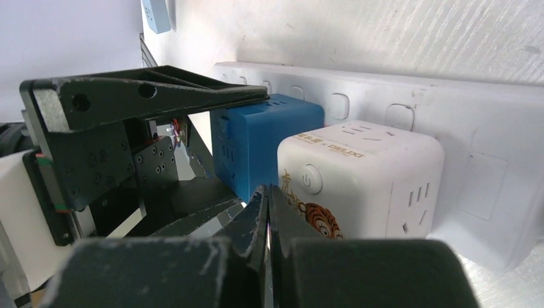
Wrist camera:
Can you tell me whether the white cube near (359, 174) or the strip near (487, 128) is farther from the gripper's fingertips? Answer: The strip
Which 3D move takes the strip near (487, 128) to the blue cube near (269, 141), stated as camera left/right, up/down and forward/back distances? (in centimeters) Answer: Left: 9.0 centimetres, down: 0.2 centimetres, forward: 5.5 centimetres
